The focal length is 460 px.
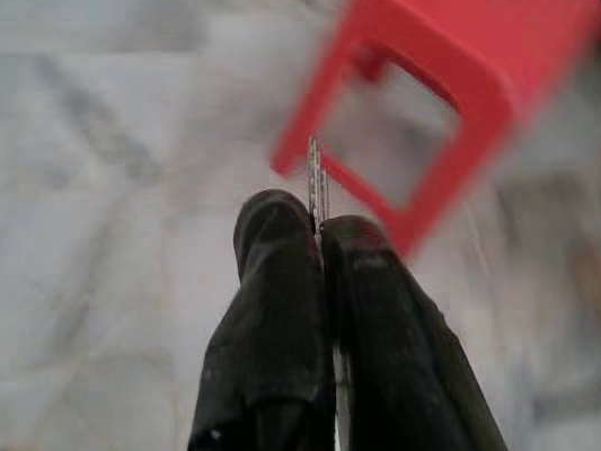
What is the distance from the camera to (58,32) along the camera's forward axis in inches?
36.87

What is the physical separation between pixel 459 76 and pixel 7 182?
2.524 feet

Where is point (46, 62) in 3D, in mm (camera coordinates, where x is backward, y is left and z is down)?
(-906, 505, -324)

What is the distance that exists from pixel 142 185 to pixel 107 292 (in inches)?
7.98

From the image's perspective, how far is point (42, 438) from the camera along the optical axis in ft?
2.17

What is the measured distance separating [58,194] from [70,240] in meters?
0.09

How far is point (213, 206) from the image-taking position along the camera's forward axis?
84.6cm

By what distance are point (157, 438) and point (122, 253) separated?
304 mm

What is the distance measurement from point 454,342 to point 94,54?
1.04m

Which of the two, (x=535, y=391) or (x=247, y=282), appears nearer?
(x=247, y=282)

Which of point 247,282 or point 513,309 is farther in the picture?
point 513,309

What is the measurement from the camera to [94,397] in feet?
2.28

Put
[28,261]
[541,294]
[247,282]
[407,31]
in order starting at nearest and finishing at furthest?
[247,282] → [407,31] → [28,261] → [541,294]

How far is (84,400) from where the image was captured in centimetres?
69.0

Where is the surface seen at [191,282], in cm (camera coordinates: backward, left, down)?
(-79.2, 18.8, 9.8)

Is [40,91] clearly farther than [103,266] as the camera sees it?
Yes

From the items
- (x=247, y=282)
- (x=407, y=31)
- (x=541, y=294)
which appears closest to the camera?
(x=247, y=282)

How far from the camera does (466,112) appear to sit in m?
0.57

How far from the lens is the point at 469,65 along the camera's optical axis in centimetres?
51.6

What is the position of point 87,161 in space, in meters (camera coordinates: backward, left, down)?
(-0.846, 0.394, -0.118)

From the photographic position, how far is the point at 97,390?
2.292ft

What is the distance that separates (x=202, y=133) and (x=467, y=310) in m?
0.60

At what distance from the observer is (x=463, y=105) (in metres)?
0.56
